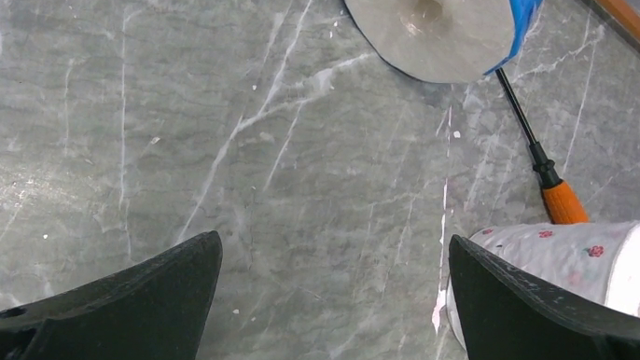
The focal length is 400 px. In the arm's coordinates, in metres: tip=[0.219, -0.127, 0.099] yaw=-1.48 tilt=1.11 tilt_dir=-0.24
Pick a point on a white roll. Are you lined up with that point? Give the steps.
White roll: pixel (613, 262)
Spot straight below the gripper: (247, 242)
Error right in the picture: about 0.159 m
Error up in the picture: about -0.007 m
Picture right, in the arm's axes = (cos(yaw), sin(yaw)) = (cos(-1.48), sin(-1.48)) = (0.091, -0.996)
Picture up, in the arm's axes = (-sin(yaw), cos(yaw)) = (0.996, 0.091)
Move = error right * picture right + error up * picture up = 0.159 * (0.091, -0.996) + (-0.007) * (0.996, 0.091) = (0.007, -0.159) m
New position = tip + move = (0.219, -0.127) + (0.007, -0.159) = (0.226, -0.286) m
Length of the move = sqrt(0.007^2 + (-0.159)^2) = 0.159 m
Lined up (within 0.02 m)? 0.159 >= 0.02, so no
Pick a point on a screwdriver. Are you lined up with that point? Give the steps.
Screwdriver: pixel (563, 204)
Spot straight below the gripper: (247, 242)
Error right in the picture: about 0.279 m
Error up in the picture: about 0.038 m
Picture right, in the arm's axes = (cos(yaw), sin(yaw)) = (cos(-1.48), sin(-1.48)) = (0.091, -0.996)
Picture up, in the arm's axes = (-sin(yaw), cos(yaw)) = (0.996, 0.091)
Move = error right * picture right + error up * picture up = 0.279 * (0.091, -0.996) + 0.038 * (0.996, 0.091) = (0.063, -0.274) m
New position = tip + move = (0.219, -0.127) + (0.063, -0.274) = (0.282, -0.401) m
Length of the move = sqrt(0.063^2 + (-0.274)^2) = 0.281 m
Lined up (within 0.02 m)? 0.281 >= 0.02, so no
